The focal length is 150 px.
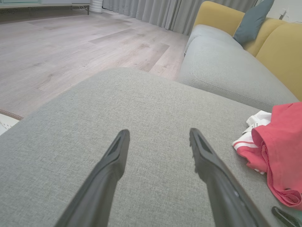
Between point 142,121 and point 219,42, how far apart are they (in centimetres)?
125.3

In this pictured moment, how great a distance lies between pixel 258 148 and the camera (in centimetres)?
22.2

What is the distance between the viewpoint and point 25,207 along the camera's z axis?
147mm

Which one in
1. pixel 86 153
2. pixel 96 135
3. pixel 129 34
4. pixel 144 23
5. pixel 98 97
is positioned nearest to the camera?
pixel 86 153

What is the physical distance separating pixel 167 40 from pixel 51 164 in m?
2.688

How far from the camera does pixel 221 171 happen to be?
6.7 centimetres

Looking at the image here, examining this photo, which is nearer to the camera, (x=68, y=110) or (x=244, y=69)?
(x=68, y=110)

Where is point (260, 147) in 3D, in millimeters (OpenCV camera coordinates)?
(166, 52, 221)

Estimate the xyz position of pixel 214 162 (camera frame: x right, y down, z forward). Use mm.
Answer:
(31, 23, 71)

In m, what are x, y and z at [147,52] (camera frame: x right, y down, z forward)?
(-0.040, -0.696, 1.783)

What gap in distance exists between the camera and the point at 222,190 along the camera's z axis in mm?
60

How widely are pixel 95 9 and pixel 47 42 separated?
6.374 ft

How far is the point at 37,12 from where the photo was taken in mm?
2071

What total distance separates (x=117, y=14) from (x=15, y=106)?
10.807ft

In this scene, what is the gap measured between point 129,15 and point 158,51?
7.144 feet

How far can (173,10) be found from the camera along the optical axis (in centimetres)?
317.4

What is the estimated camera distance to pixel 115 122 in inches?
9.84

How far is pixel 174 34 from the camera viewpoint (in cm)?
306.6

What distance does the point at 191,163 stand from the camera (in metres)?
0.211

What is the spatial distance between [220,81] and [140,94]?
0.403 m

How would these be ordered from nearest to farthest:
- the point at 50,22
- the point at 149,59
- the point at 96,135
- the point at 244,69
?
the point at 96,135 < the point at 244,69 < the point at 149,59 < the point at 50,22

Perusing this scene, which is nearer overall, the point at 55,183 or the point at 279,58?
the point at 55,183

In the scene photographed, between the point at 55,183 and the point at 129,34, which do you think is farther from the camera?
the point at 129,34
